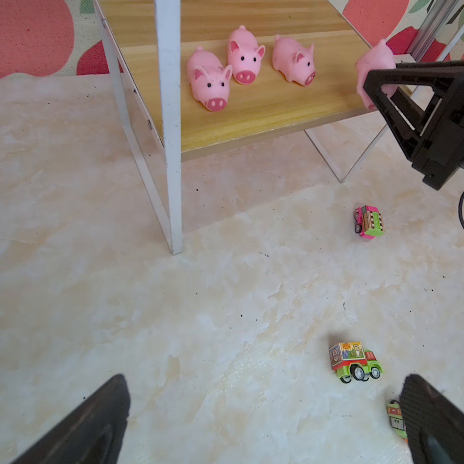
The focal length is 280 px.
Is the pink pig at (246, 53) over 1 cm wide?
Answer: Yes
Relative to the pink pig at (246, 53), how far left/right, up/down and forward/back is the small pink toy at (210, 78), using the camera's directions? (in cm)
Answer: 2.6 cm left, 3.3 cm down, 2.6 cm back
